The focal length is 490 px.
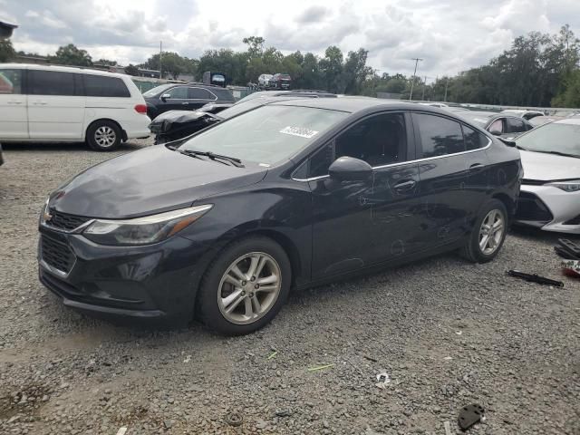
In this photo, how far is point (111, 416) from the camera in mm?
2559

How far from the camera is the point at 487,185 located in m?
4.87

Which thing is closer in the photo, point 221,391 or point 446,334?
point 221,391

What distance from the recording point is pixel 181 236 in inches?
117

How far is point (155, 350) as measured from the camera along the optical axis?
3186 mm

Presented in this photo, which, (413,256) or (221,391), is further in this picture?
(413,256)

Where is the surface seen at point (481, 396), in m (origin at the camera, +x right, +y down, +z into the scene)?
(1.13, 1.06, 2.92)

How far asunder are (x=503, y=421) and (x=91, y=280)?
2494 mm

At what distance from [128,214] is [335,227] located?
149 centimetres

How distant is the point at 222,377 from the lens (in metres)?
2.94

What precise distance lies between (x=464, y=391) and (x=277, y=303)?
133 cm

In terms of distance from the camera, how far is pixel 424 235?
4371mm

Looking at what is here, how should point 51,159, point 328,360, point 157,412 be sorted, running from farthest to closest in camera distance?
1. point 51,159
2. point 328,360
3. point 157,412

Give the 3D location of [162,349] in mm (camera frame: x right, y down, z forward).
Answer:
(-823, 853, 3199)

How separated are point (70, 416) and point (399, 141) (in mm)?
3122

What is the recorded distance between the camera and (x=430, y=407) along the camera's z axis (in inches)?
110

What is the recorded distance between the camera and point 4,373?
284 centimetres

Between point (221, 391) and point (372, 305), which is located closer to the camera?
point (221, 391)

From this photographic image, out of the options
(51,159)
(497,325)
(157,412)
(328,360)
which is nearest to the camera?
(157,412)

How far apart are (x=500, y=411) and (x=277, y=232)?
5.63ft

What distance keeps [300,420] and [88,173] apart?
2.35 m

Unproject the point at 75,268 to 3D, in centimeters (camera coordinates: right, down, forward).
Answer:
(-130, 31, 300)

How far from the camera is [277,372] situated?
3018 millimetres
